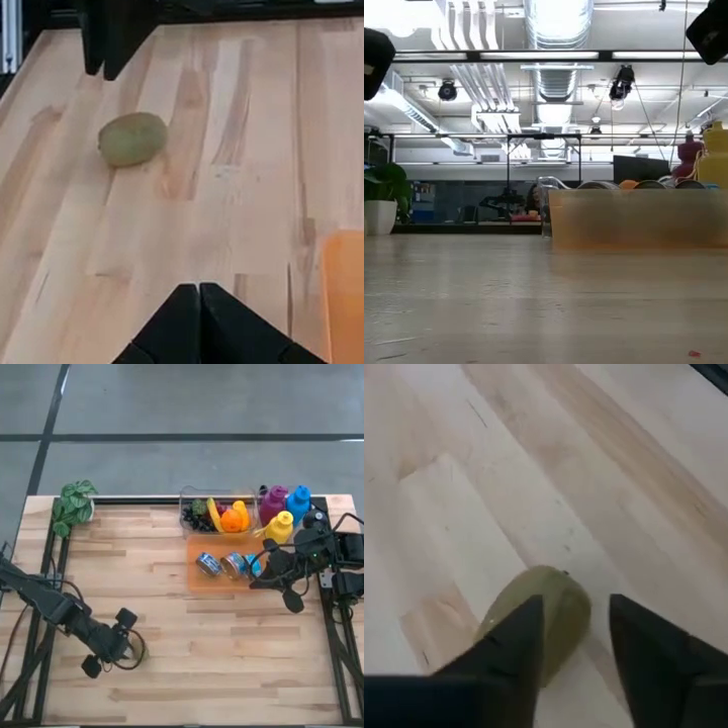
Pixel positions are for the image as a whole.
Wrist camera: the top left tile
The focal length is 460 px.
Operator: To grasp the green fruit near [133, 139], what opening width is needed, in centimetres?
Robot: 5.2cm
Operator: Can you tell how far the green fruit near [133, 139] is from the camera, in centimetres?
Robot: 47.0cm
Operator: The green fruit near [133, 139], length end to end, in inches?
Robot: 3.1in
